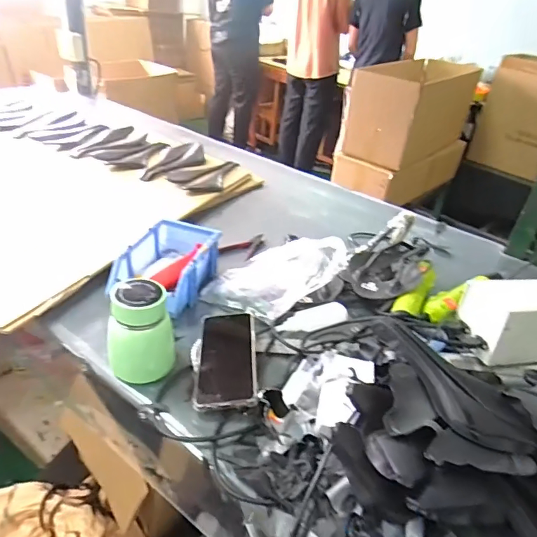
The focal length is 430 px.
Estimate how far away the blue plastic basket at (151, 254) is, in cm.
71.5
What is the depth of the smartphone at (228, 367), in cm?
58.4
